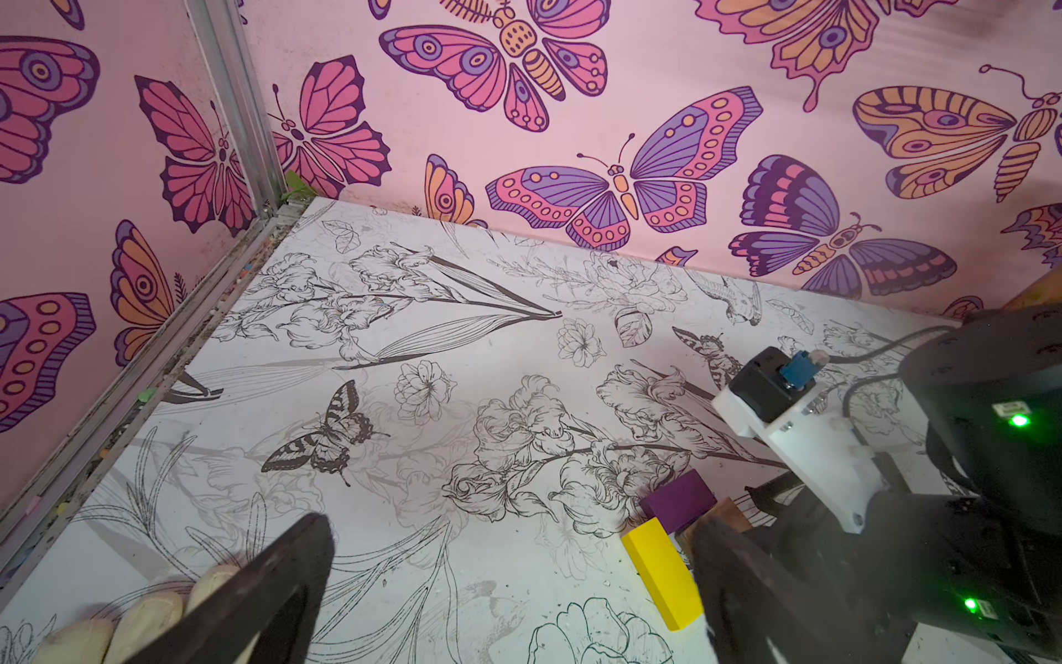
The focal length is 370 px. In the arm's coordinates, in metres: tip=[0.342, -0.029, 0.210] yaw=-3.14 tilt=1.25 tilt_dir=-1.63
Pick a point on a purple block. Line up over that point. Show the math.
Purple block: at (683, 499)
Going straight down, the gripper lands at: (458, 643)
Error right in the picture ≈ 0.175 m
Error up in the picture ≈ 0.089 m
Picture right, in the arm's axes = (cos(yaw), sin(yaw)) = (cos(-3.14), sin(-3.14)) = (-1.000, -0.002)
Picture up, in the arm's axes = (-sin(yaw), cos(yaw)) = (0.002, -1.000)
Move = error right × picture right + error up × picture up = 0.175 × (-1.000, -0.002) + 0.089 × (0.002, -1.000) = (-0.175, -0.089) m
Goal = tip + move = (0.342, -0.029) + (-0.175, -0.089) = (0.167, -0.118) m
Distance to move = √((-0.175)² + (-0.089)²) = 0.196 m
Lined up to begin with (within 0.02 m)? 0.196 ≥ 0.02, so no
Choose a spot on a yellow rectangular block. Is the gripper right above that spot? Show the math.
Yellow rectangular block: at (647, 543)
Going straight down, the gripper lands at: (458, 643)
Error right in the picture ≈ 0.134 m
Error up in the picture ≈ 0.056 m
Picture right, in the arm's axes = (cos(yaw), sin(yaw)) = (cos(-3.14), sin(-3.14)) = (-1.000, -0.002)
Picture up, in the arm's axes = (-sin(yaw), cos(yaw)) = (0.002, -1.000)
Move = error right × picture right + error up × picture up = 0.134 × (-1.000, -0.002) + 0.056 × (0.002, -1.000) = (-0.134, -0.056) m
Goal = tip + move = (0.342, -0.029) + (-0.134, -0.056) = (0.208, -0.085) m
Distance to move = √((-0.134)² + (-0.056)²) = 0.145 m
Lined up (within 0.02 m)? 0.145 ≥ 0.02, so no
